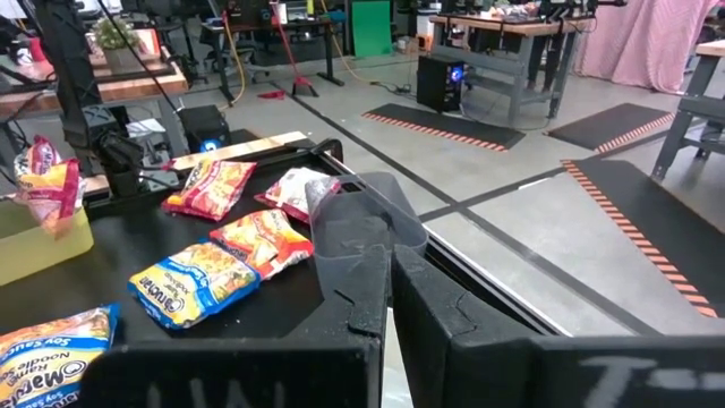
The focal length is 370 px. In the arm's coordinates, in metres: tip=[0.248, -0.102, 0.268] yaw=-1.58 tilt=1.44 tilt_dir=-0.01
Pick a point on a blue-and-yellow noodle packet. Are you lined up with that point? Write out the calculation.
Blue-and-yellow noodle packet: pixel (185, 289)
Spot straight below the gripper: below the picture
Offset right in the picture ~ -0.226 m
Offset up in the picture ~ 0.258 m
Picture right, in the arm's axes = (cos(yaw), sin(yaw)) = (cos(-1.58), sin(-1.58)) = (-0.009, -1.000)
Picture up, in the arm's axes = (-sin(yaw), cos(yaw)) = (1.000, -0.009)
Move = offset right * picture right + offset up * picture up = -0.226 * (-0.009, -1.000) + 0.258 * (1.000, -0.009) = (0.260, 0.224) m
Goal = tip + move = (0.248, -0.102) + (0.260, 0.224) = (0.508, 0.122) m
Length of the move = sqrt(0.260**2 + 0.224**2) = 0.343 m
Lined up (within 0.02 m)? 0.343 >= 0.02, so no
